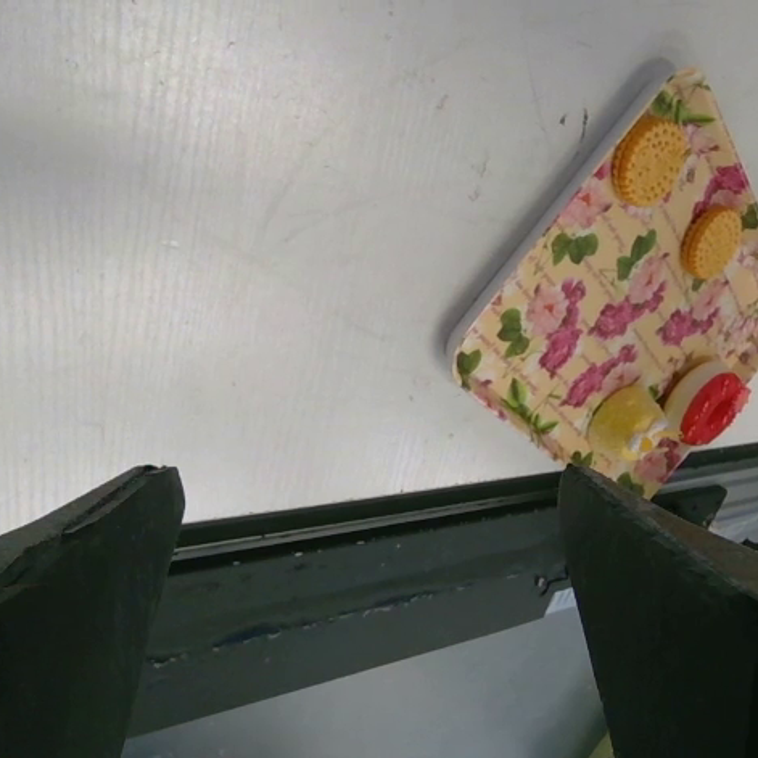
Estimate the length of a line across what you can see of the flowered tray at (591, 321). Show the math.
True size ≈ 21.5 cm
Edge pixels: (533, 440), (744, 176)
Size in the image = √((744 - 533)² + (440 - 176)²) = 338 px
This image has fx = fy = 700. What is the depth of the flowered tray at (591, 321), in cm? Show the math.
Distance from the camera = focal length × true size / size in the image = 700 × 21.5 / 338 = 44.5 cm
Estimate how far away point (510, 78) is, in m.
0.334
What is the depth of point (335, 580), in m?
0.458
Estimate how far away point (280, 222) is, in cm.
31.1
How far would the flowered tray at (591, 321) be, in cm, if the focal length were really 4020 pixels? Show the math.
Distance from the camera = focal length × true size / size in the image = 4020 × 21.5 / 338 = 255.7 cm
